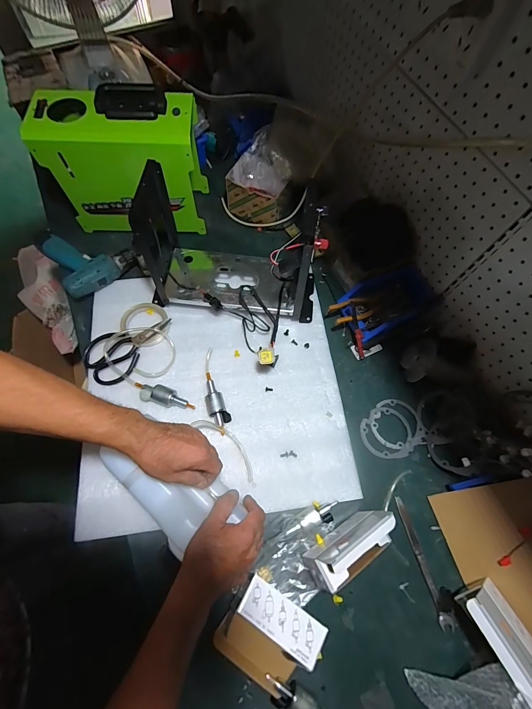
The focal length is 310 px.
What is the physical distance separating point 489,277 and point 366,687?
0.697 metres

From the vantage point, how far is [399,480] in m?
0.596

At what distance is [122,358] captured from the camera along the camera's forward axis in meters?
0.644

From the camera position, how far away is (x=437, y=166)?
566 mm

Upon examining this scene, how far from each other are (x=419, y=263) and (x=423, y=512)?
1.639 feet

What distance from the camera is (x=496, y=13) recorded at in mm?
390

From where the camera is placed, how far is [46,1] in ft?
2.323

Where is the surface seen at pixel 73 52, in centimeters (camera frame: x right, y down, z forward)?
(-56.3, -88.5, 92.0)

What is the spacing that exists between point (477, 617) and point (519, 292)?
0.490 metres

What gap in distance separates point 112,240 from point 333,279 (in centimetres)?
56.4

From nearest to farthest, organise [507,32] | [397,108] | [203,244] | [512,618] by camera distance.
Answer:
[507,32]
[512,618]
[397,108]
[203,244]

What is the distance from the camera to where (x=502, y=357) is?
1.916 ft

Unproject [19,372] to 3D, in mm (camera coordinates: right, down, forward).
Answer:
(-261, 19, 333)

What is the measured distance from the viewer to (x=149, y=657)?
0.311 meters

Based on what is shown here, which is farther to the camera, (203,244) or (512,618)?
(203,244)

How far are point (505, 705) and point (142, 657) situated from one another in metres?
0.464

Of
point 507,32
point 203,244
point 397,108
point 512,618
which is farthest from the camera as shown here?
point 203,244

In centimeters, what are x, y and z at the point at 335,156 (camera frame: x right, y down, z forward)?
(16.8, -48.0, 76.2)

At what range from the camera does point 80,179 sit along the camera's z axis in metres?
0.657

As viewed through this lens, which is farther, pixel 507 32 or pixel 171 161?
pixel 171 161

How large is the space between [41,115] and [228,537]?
777 mm

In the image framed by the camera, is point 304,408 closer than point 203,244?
Yes

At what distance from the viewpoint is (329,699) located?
0.479 meters
